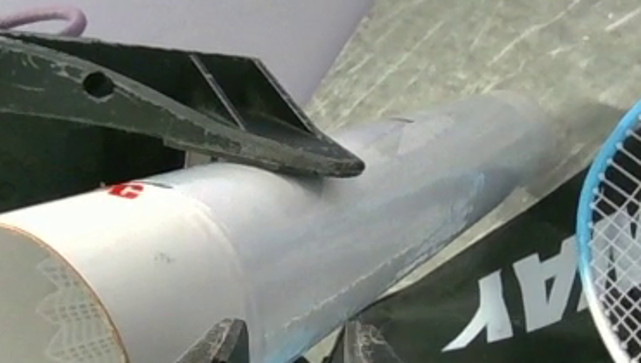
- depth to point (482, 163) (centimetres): 31.8
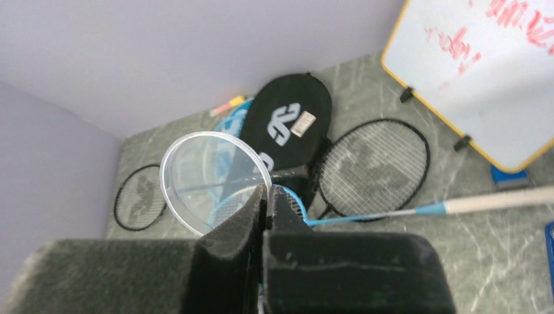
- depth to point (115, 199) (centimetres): 89.9
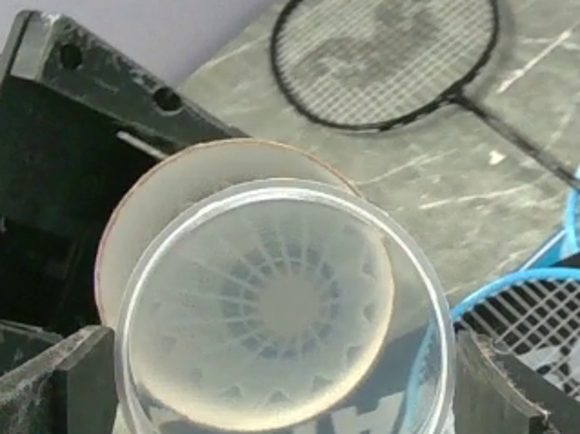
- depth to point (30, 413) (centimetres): 10.5
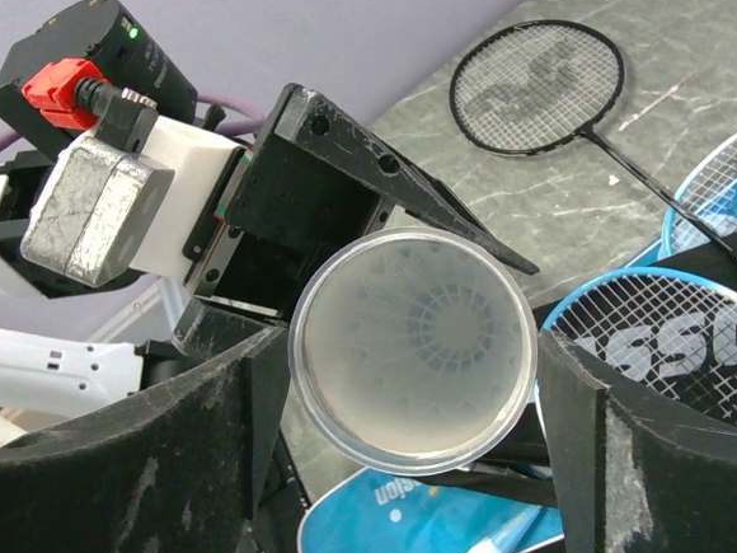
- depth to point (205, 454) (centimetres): 10.0
